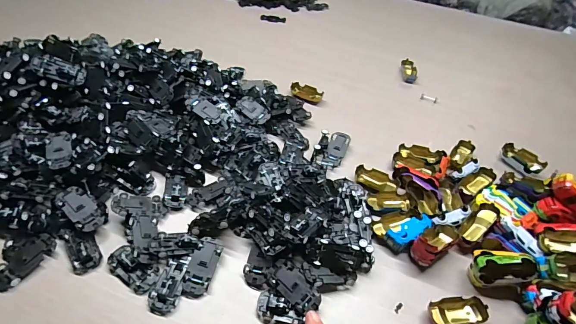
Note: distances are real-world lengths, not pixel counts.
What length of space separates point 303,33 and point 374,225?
1.807 feet

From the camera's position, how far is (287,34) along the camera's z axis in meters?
0.824

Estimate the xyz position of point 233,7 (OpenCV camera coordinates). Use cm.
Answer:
(-14.5, -40.6, 90.2)

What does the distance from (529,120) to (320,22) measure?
51.7 centimetres

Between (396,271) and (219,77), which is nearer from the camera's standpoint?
(396,271)

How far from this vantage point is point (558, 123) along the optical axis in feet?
2.192

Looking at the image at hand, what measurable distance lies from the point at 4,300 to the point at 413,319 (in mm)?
438

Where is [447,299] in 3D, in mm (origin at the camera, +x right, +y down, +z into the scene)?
(179, 154, 384)

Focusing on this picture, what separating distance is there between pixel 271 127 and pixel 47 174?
317 millimetres

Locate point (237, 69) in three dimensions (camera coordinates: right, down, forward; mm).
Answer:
(-100, -184, 679)

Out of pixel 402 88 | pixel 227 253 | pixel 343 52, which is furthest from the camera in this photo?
pixel 343 52

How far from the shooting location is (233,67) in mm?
681

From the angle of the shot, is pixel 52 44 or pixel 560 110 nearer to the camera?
pixel 52 44

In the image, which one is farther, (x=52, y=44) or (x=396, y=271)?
(x=52, y=44)

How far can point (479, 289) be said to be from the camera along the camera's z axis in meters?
0.417

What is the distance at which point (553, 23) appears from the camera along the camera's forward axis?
74.15 inches

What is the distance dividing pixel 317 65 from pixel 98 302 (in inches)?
22.88

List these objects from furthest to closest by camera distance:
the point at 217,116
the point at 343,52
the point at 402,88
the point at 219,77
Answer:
the point at 343,52 > the point at 402,88 > the point at 219,77 > the point at 217,116

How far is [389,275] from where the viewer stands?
413 millimetres

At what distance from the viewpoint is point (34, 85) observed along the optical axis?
1.572 ft

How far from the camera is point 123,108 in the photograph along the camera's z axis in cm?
50.8

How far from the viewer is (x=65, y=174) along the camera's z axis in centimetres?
44.9

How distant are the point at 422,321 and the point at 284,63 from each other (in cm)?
54.4
